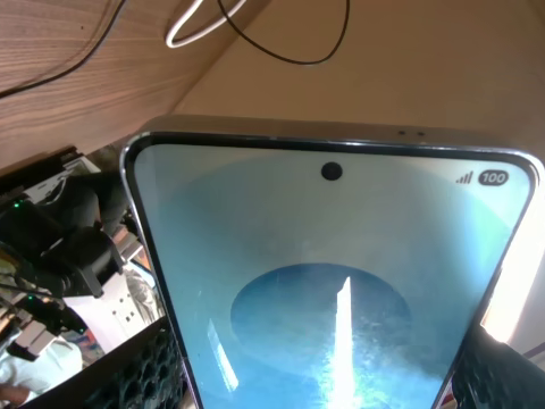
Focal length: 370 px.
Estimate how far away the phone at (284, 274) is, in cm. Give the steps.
Real size ≈ 6.9 cm
Edge pixels: (154, 268), (493, 285)
Size in pixels = √((493 − 154)² + (285 − 268)²) = 339 px
Distance from the camera = focal length × real size / size in pixels = 370 × 6.9 / 339 = 7.5 cm
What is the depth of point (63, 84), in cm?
37.8
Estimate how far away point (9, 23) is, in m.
0.253
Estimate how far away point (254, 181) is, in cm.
6.3
